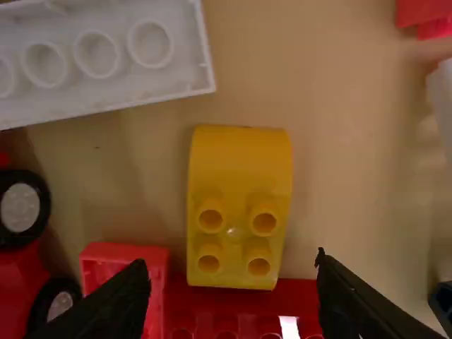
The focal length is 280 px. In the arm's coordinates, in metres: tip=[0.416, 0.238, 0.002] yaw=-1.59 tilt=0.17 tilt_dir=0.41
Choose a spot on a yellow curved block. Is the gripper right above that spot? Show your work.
Yellow curved block: at (240, 166)
Going straight down, the gripper lands at: (233, 269)
Offset right in the image ≈ 0.002 m
Offset up in the image ≈ 0.037 m
Image right, in the arm's axes = (cos(yaw), sin(yaw)) = (cos(-1.59), sin(-1.59)) = (-0.019, -1.000)
Image up, in the arm's axes = (-sin(yaw), cos(yaw)) = (1.000, -0.019)
Move = offset right × image right + offset up × image up = 0.002 × (-0.019, -1.000) + 0.037 × (1.000, -0.019) = (0.037, -0.003) m
Goal = tip + move = (0.416, 0.238) + (0.037, -0.003) = (0.453, 0.235) m
Distance to move = √(0.037² + (-0.003)²) = 0.037 m
Lined up (within 0.02 m)? 0.037 ≥ 0.02, so no
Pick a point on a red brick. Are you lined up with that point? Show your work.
Red brick: at (219, 304)
Going straight down, the gripper lands at: (233, 269)
Offset right in the image ≈ -0.006 m
Offset up in the image ≈ -0.019 m
Image right, in the arm's axes = (cos(yaw), sin(yaw)) = (cos(-1.59), sin(-1.59)) = (-0.019, -1.000)
Image up, in the arm's axes = (-sin(yaw), cos(yaw)) = (1.000, -0.019)
Move = offset right × image right + offset up × image up = -0.006 × (-0.019, -1.000) + (-0.019) × (1.000, -0.019) = (-0.019, 0.006) m
Goal = tip + move = (0.416, 0.238) + (-0.019, 0.006) = (0.397, 0.244) m
Distance to move = √((-0.019)² + 0.006²) = 0.01992 m
Lined up (within 0.02 m)? 0.01992 < 0.02, so yes
